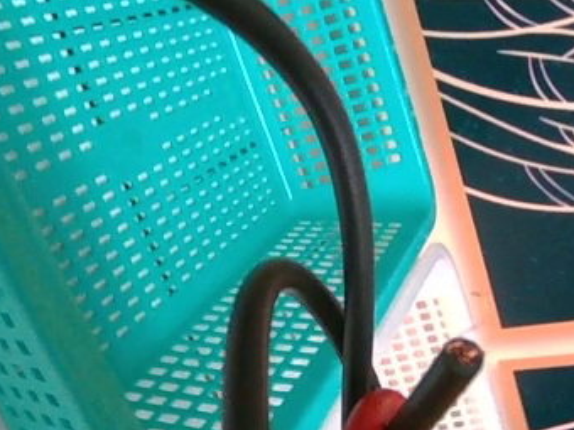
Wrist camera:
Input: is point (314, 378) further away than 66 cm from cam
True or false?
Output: False
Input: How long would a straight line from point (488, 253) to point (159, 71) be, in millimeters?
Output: ~309 mm
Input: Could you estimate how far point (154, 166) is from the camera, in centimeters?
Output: Maybe 38.5 cm.
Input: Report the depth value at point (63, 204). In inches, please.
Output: 12.7 in or so.
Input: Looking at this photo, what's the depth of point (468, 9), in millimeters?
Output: 497 mm.
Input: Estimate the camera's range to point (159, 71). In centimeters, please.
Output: 40.6 cm from the camera.
